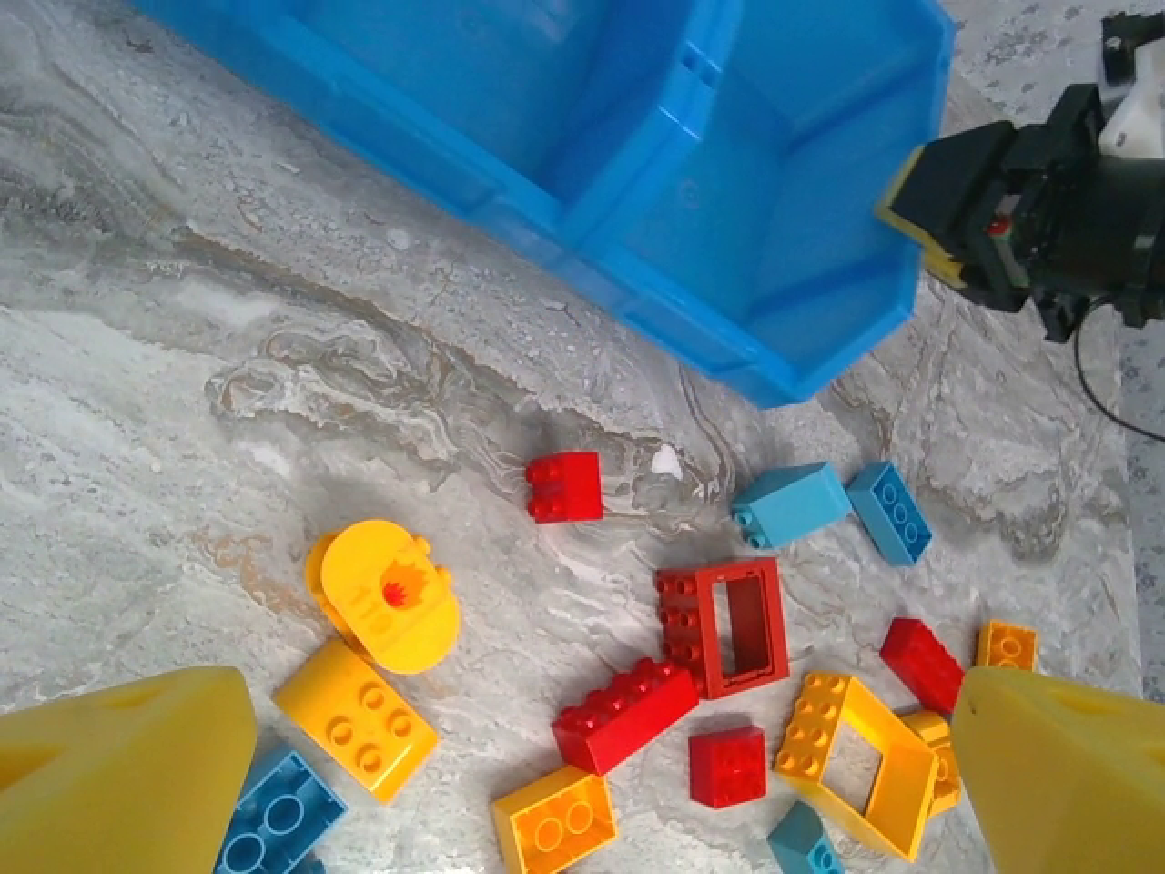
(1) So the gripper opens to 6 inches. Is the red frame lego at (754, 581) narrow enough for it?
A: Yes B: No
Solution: A: Yes
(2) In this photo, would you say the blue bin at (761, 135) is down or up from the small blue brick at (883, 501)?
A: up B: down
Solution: A: up
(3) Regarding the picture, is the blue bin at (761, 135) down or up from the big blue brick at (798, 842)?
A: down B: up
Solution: B: up
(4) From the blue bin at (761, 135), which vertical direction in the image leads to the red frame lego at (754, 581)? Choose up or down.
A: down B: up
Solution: A: down
